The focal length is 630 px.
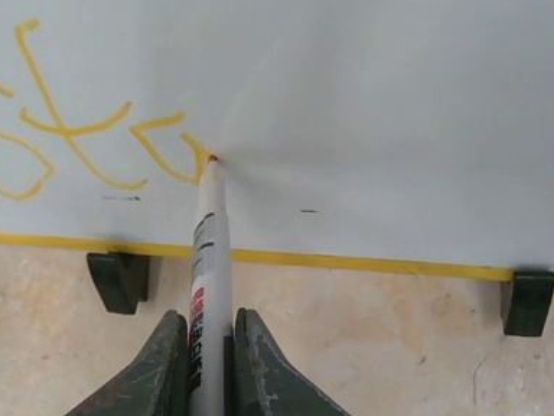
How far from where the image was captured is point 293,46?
0.576 ft

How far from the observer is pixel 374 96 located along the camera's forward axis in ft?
0.597

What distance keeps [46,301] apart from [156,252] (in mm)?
68

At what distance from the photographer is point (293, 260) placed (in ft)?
0.767

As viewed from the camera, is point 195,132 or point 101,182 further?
point 101,182

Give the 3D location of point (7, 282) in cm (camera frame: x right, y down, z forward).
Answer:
(-12.4, 3.4, 27.6)

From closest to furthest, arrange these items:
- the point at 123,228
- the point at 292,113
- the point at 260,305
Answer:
1. the point at 292,113
2. the point at 123,228
3. the point at 260,305

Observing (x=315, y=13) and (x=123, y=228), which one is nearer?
(x=315, y=13)

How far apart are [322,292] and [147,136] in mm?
99

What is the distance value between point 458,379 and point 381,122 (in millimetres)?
115

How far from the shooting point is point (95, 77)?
0.192 metres

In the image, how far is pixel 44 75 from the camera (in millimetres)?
195

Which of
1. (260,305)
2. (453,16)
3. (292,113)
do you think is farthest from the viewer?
(260,305)

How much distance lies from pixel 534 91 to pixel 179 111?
0.102 m

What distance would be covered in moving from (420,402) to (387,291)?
0.045 meters

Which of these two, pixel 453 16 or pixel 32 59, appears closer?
pixel 453 16

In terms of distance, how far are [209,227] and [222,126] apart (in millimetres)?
46

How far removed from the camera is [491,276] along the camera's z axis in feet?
0.730

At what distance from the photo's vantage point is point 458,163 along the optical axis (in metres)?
0.193

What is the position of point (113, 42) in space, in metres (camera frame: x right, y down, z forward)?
(-0.049, -0.049, 0.183)

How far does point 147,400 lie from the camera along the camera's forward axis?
87 millimetres

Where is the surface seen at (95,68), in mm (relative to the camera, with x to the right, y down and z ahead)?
(-56, -43, 190)

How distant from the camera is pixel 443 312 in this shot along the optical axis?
0.819 ft
